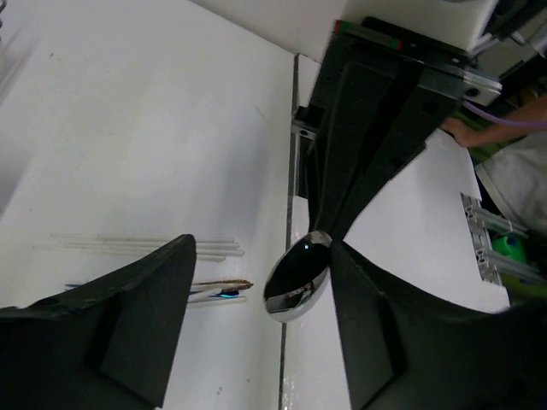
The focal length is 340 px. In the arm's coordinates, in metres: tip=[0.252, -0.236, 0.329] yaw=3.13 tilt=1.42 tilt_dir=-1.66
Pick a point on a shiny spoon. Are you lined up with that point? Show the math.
Shiny spoon: pixel (297, 278)
Where the gripper would land if lowered vertically: (150, 339)
Error right in the image ≈ 0.024 m
Error up in the image ≈ -0.009 m, ignoring height (the point only appears above the landing spot because of the viewpoint)
Image right, in the arm's axes = (cos(yaw), sin(yaw)) = (cos(3.13), sin(3.13)) = (-1.000, 0.012)
Image up, in the arm's axes = (-sin(yaw), cos(yaw)) = (-0.012, -1.000)
Move = error right × image right + error up × image up = 0.024 × (-1.000, 0.012) + (-0.009) × (-0.012, -1.000) = (-0.024, 0.009) m
Goal = tip + move = (0.252, -0.236) + (-0.024, 0.009) = (0.228, -0.227) m
Distance to move = √((-0.024)² + 0.009²) = 0.026 m
Lined up (within 0.02 m)? 0.026 ≥ 0.02, so no
